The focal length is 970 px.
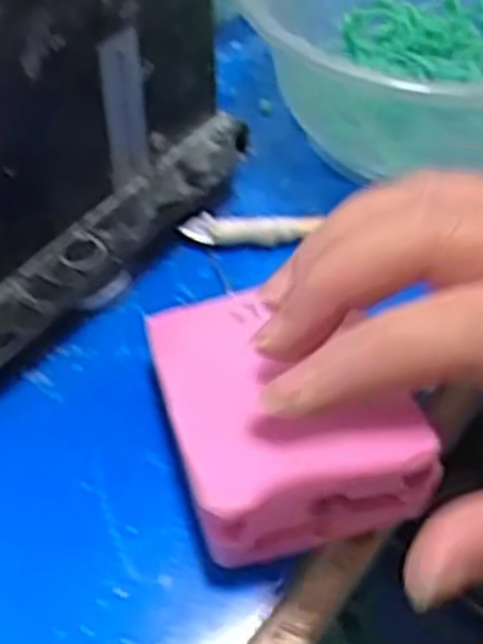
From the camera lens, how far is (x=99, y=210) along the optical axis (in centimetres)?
29.7

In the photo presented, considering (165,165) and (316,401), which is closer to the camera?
(316,401)

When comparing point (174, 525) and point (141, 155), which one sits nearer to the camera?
point (174, 525)

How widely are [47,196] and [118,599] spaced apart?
0.379 feet

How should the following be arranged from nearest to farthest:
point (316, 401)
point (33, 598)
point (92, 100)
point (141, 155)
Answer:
point (316, 401) < point (33, 598) < point (92, 100) < point (141, 155)

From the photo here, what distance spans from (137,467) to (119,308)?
0.182 ft

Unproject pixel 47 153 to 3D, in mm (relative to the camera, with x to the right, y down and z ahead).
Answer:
(-53, -46, 269)

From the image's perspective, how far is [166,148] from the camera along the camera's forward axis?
31.2cm

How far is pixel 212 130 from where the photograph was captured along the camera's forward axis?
324mm

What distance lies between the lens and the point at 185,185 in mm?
304

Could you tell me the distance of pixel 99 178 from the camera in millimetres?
292

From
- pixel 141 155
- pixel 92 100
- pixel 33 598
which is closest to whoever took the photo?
pixel 33 598

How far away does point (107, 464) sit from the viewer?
258 millimetres

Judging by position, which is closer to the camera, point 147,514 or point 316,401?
point 316,401

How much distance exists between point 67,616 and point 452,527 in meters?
0.095

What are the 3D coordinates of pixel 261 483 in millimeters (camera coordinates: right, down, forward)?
(5, 37, 223)

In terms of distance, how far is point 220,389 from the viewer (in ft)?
0.813

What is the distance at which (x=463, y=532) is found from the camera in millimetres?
194

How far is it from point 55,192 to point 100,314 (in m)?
0.038

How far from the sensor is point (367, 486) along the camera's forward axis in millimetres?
228

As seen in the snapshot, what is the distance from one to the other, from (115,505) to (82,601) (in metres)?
0.027

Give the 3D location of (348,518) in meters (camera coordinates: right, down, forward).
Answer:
(0.026, 0.048, 0.236)

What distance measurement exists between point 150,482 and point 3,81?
0.349 ft
